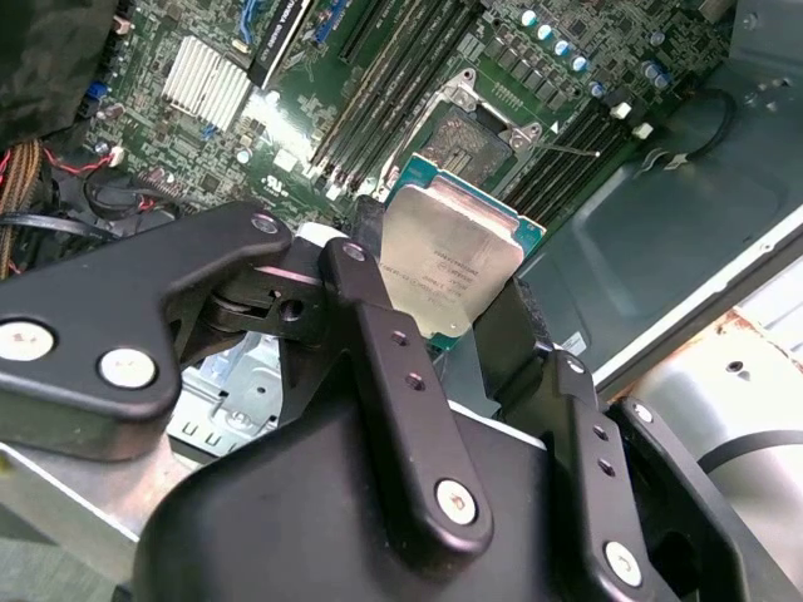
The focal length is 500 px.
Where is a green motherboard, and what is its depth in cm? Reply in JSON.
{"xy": [289, 105], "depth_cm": 32.1}
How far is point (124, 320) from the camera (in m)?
0.07
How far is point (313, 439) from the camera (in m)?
0.07
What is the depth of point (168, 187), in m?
0.35
